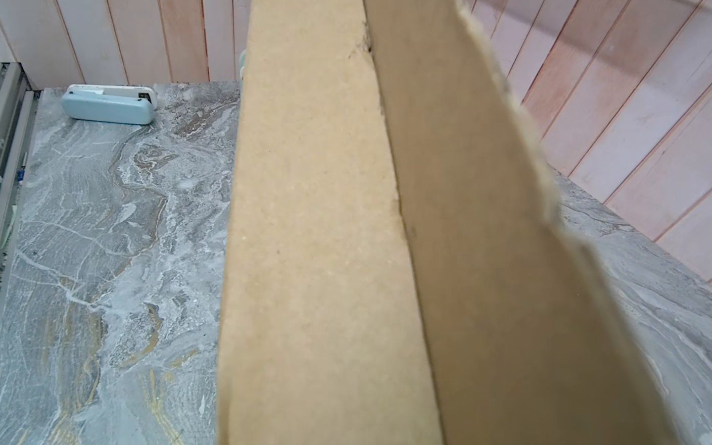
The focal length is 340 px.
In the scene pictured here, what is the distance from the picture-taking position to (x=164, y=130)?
17.78 inches

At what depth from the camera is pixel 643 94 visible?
1.591ft

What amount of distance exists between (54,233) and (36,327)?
9.7 centimetres

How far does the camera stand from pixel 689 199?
45.6cm

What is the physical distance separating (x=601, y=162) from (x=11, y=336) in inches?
27.71

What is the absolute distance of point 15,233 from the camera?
0.968 feet

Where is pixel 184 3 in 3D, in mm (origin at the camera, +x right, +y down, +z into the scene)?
(-285, -337, 564)

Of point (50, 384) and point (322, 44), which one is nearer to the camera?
point (322, 44)

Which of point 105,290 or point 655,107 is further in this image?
point 655,107

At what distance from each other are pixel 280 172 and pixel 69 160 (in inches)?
16.46

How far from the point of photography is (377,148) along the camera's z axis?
10.3 centimetres

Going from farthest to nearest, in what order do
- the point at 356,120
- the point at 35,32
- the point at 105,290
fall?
the point at 35,32 > the point at 105,290 > the point at 356,120

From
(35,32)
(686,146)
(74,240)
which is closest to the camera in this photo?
(74,240)

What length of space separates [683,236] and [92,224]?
0.69m

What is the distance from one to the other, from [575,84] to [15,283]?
2.360ft

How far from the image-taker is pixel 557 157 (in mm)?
583

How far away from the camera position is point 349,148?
0.10m

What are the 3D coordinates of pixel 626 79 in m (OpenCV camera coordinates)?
(0.366, -0.181, 0.498)

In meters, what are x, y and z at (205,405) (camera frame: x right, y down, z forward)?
(-0.106, 0.121, 0.227)

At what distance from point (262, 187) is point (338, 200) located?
0.02 metres

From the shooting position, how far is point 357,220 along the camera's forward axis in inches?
3.51

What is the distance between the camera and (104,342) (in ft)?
0.80

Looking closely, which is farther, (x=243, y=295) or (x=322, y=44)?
(x=322, y=44)
